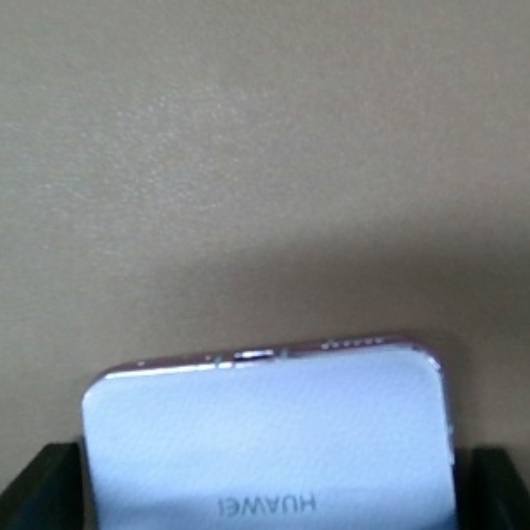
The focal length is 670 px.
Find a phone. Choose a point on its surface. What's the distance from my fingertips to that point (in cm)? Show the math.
Where the fingertips would meet: pixel (284, 465), depth ~ 16.4 cm
Phone: pixel (276, 496), depth ~ 13.5 cm
Forward = object depth - fingertip depth = 13.5 - 16.4 = -2.9 cm
Right of the fingertips ~ 0.0 cm
Down from the fingertips ~ -0.4 cm
Total distance = sqrt(forward**2 + right**2 + down**2) = sqrt((-2.9)**2 + 0.0**2 + (-0.4)**2) = 2.9 cm
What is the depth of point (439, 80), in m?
0.148
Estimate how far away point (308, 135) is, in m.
0.150
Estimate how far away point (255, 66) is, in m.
0.151
